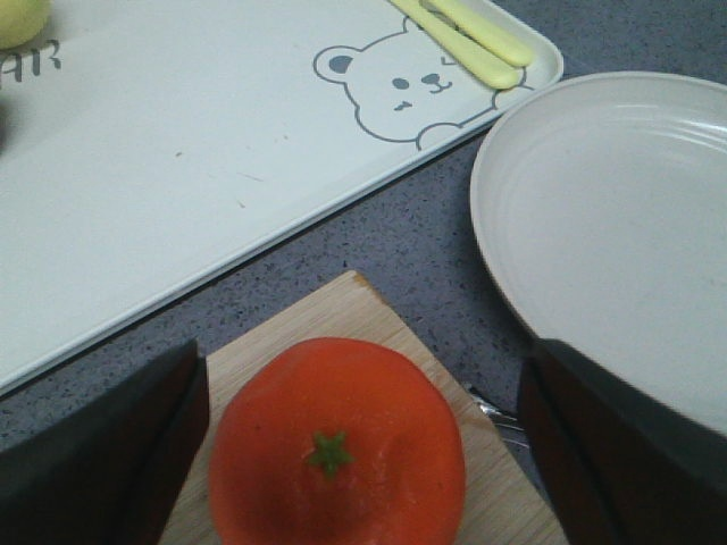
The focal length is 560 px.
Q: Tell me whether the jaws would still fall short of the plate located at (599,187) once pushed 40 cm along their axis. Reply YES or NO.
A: NO
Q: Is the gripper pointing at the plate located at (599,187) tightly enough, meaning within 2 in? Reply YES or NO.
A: NO
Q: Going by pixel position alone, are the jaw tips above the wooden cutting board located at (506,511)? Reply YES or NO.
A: YES.
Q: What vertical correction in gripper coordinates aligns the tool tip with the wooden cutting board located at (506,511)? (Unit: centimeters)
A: You'd move 6.8 cm down.
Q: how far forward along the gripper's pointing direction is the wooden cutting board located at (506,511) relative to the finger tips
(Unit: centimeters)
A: 3.9 cm more.
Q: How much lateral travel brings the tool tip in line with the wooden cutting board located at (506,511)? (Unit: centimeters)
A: Probably 4.5 cm right.
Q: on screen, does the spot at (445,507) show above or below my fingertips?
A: In the picture, the spot at (445,507) is below the fingertips.
